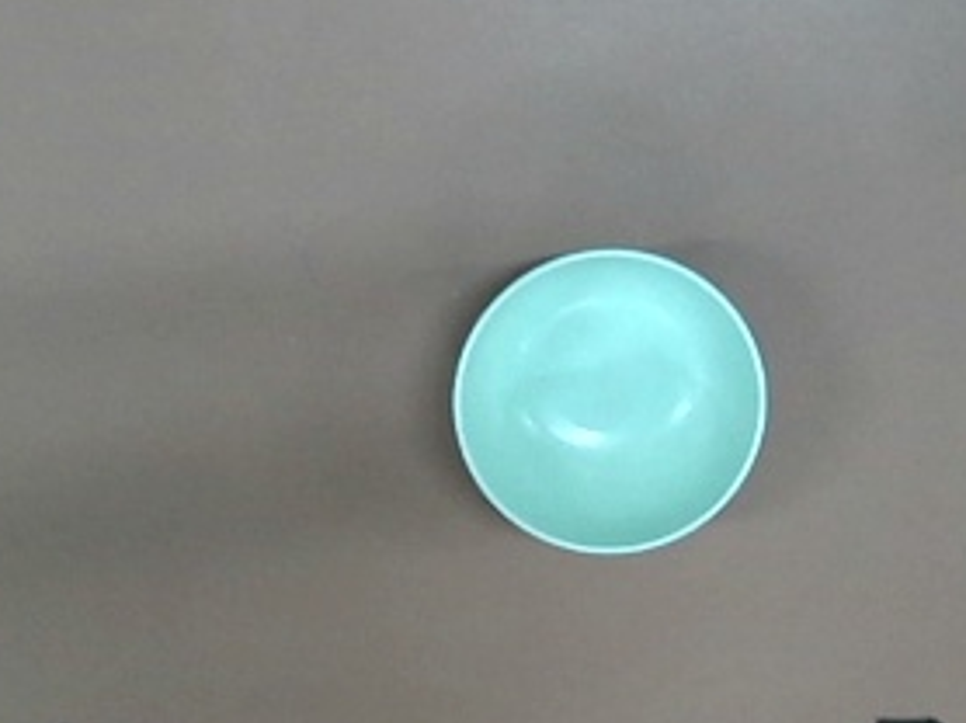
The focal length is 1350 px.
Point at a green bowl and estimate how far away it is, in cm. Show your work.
Position in the image: (609, 394)
Edges: (456, 403), (766, 403)
Apparent span = 766 - 456 = 310 px
Actual span ~ 13.7 cm
Depth = focal length * actual span / apparent span = 1350 * 13.7 / 310 = 59.7 cm
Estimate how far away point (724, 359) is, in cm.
60.4
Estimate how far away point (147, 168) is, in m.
0.61
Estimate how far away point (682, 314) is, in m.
0.61
